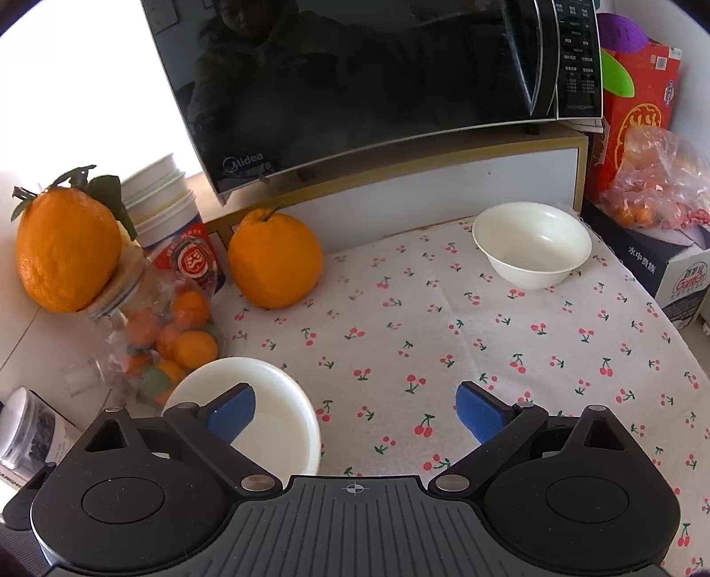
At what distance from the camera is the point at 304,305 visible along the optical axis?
34.1 cm

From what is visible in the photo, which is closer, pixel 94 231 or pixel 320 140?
pixel 94 231

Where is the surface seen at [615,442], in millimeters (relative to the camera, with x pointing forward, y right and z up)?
(61, 67, -35)

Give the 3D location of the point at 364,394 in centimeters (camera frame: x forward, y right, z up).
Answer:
(25.2, 0.7, -6.9)

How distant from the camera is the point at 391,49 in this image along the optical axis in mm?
233

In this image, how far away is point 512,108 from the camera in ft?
0.90

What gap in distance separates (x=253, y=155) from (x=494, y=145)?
28.0cm

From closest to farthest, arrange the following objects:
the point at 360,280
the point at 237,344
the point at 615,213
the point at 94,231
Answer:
the point at 94,231 < the point at 237,344 < the point at 360,280 < the point at 615,213

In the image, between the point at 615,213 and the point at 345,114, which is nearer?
the point at 345,114

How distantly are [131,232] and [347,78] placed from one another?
9.76 inches

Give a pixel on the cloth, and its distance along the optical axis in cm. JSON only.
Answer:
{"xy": [488, 355], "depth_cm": 24.9}

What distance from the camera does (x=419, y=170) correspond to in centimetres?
36.2

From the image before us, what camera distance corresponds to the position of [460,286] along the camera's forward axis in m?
0.31

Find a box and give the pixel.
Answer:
(666, 275)

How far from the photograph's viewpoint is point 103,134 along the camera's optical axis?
1.180 ft

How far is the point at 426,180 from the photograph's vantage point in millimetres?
369

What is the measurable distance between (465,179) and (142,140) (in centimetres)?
46.7

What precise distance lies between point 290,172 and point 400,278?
0.668ft

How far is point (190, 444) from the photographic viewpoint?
0.07m
